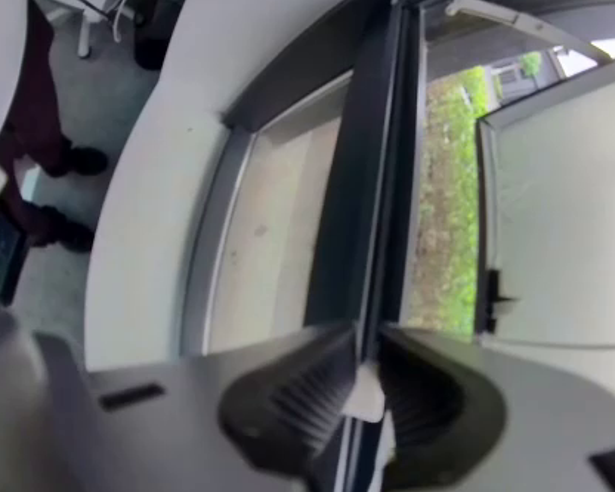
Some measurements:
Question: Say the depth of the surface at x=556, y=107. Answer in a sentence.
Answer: The surface at x=556, y=107 appears at a camera distance of 197 mm.

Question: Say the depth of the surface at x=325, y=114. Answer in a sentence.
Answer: The surface at x=325, y=114 appears at a camera distance of 565 mm.

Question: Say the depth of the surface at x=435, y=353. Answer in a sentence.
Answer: The surface at x=435, y=353 appears at a camera distance of 70 mm.

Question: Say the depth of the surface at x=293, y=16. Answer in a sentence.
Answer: The surface at x=293, y=16 appears at a camera distance of 317 mm.

